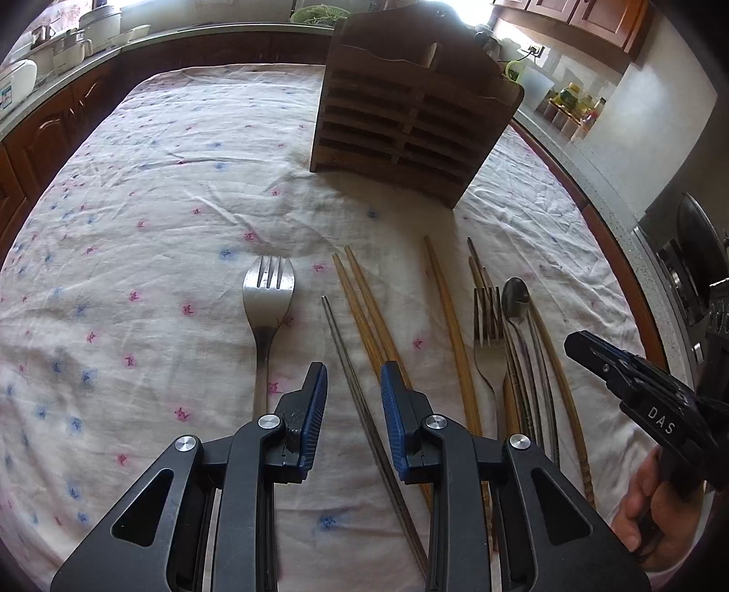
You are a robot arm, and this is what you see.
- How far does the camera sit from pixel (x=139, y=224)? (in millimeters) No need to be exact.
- 158 mm
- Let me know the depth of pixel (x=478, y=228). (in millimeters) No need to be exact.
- 242 mm
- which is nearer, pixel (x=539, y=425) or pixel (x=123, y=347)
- Pixel (x=123, y=347)
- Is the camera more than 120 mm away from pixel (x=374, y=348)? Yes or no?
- Yes
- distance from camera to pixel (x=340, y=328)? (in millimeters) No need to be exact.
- 157 mm
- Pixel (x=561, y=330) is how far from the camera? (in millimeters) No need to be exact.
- 204 mm
